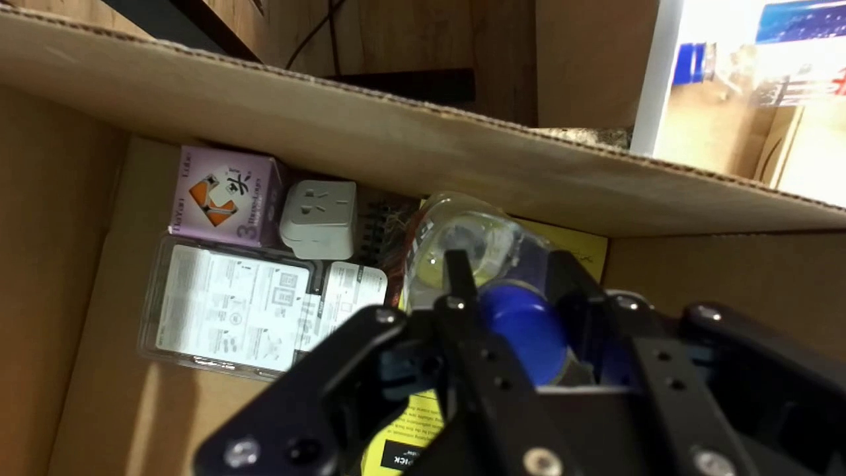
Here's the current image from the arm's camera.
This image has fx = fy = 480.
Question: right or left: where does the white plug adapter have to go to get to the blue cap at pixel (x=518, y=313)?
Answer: right

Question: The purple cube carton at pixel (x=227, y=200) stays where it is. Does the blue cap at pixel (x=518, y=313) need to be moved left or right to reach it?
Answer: left

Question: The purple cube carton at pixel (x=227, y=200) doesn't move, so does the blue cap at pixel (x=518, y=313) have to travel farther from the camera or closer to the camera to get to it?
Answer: farther

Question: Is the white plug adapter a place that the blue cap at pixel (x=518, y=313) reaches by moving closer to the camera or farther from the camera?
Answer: farther

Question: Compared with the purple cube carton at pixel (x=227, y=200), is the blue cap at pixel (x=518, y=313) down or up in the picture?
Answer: down

